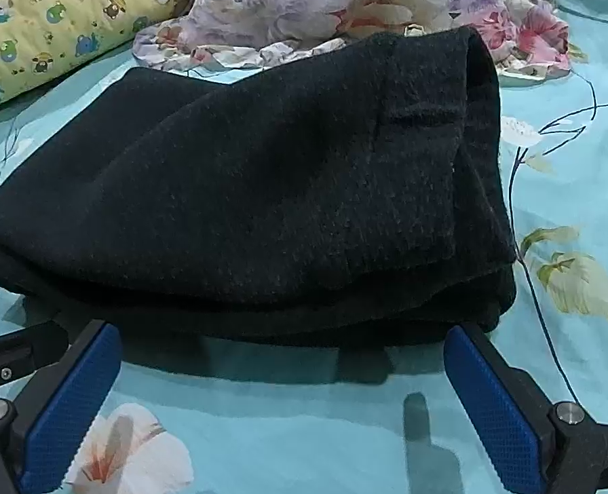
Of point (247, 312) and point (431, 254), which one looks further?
point (247, 312)

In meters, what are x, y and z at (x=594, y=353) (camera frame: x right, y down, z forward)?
(0.112, 0.043, 0.128)

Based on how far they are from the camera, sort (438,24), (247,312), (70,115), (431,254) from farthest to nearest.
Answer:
1. (70,115)
2. (438,24)
3. (247,312)
4. (431,254)

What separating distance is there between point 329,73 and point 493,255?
8.5cm

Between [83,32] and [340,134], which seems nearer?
[340,134]

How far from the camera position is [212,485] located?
124 mm

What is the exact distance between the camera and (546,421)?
0.228 feet

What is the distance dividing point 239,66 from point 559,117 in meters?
0.294

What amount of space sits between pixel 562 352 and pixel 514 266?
4.6 centimetres

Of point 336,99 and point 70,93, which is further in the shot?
point 70,93

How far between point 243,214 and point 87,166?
0.370 feet

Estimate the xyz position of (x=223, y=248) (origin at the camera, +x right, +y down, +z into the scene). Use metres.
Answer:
(-0.027, 0.000, 0.137)

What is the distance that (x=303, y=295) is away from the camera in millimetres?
130

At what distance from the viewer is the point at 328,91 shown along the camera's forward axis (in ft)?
0.458

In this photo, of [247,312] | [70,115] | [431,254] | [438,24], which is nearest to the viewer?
[431,254]

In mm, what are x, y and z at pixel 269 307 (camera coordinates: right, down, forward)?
(-11, 20, 135)

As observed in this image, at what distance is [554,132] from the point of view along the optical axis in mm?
224

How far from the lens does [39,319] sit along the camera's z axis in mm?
187

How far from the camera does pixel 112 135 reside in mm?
205

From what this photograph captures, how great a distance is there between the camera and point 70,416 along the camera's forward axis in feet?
0.256

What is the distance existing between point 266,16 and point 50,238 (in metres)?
0.327

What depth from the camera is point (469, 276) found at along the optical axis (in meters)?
0.118

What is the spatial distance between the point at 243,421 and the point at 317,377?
0.032m
